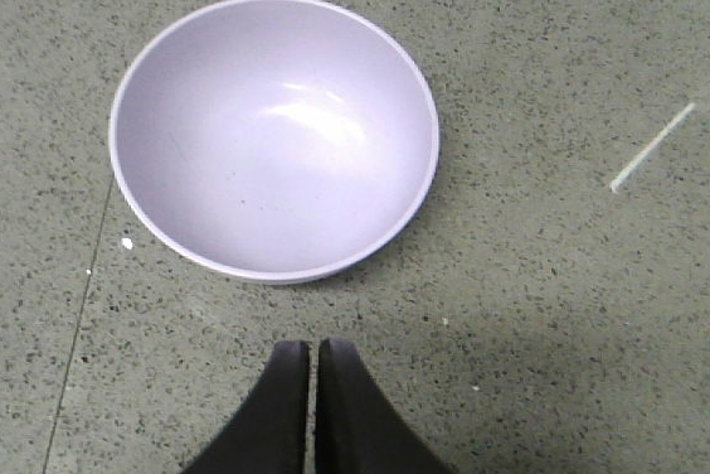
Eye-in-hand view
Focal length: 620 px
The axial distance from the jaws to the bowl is 20.1 centimetres.
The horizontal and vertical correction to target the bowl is 1.8 centimetres left and 1.0 centimetres up.
